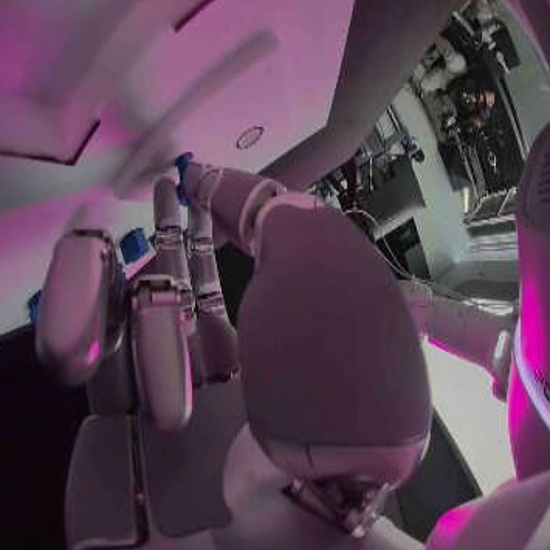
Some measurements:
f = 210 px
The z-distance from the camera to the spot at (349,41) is 10 centimetres.
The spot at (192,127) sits 9 centimetres from the camera.
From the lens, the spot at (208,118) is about 9 centimetres away.
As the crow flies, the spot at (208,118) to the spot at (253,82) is 3 centimetres.
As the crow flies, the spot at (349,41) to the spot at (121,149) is 15 centimetres.
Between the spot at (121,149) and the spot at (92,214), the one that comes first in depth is the spot at (121,149).
